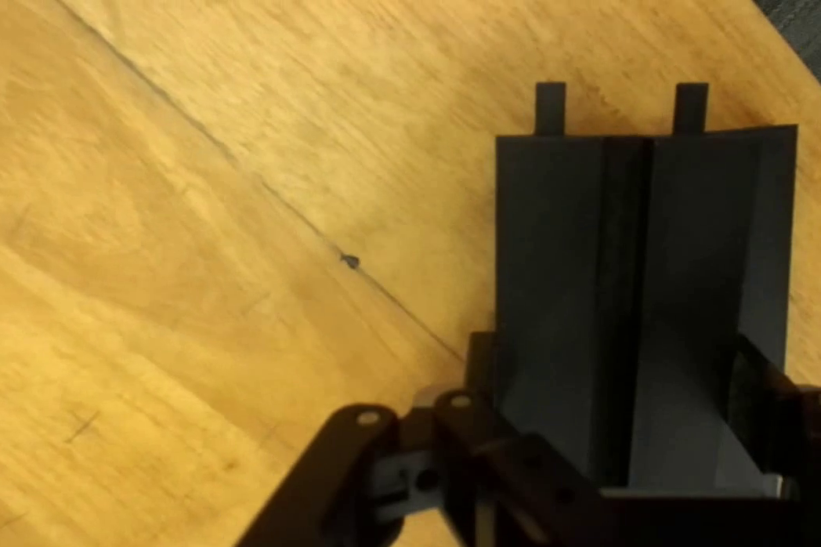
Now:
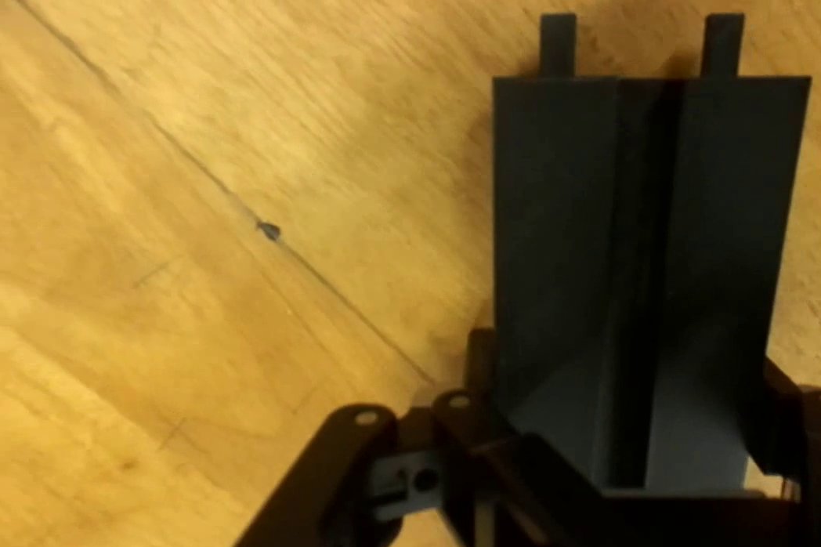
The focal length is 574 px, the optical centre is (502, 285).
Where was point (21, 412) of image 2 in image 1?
[147, 424]
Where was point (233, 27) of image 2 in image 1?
[323, 106]
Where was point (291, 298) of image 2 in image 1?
[368, 316]
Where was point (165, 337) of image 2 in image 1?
[266, 354]
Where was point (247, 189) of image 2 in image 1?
[333, 229]
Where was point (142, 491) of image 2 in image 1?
[245, 488]
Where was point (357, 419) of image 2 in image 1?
on the gripper
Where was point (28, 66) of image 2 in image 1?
[167, 145]
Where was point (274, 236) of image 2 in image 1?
[354, 265]
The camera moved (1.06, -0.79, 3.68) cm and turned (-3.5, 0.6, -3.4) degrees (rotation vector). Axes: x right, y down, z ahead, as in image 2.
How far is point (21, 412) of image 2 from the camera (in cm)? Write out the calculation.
Match in image 1: (147, 424)
Lens distortion: small
With the camera's turn undone = (147, 424) rotated by (3.5, -0.6, 3.4) degrees = (136, 367)
Disparity in x = 136 - 21 = 115 px
Pixels from centre = 136 - 502 = -366 px
Depth = (focal length * move right - pixels from centre * move ahead) / disparity = (574 * 1.06 - (-366) * 3.68) / 115 = (608.44 - (-1346.88)) / 115 = 1955.32 / 115 = 17.0 cm
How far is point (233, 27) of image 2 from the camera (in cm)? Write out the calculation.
Match in image 1: (323, 106)
Lens distortion: small
With the camera's turn undone = (323, 106) rotated by (3.5, -0.6, 3.4) degrees = (325, 55)
Disparity in x = 325 - 233 = 92 px
Pixels from centre = 325 - 502 = -177 px
Depth = (focal length * move right - pixels from centre * move ahead) / disparity = (574 * 1.06 - (-177) * 3.68) / 92 = (608.44 - (-651.36)) / 92 = 1259.8 / 92 = 13.7 cm
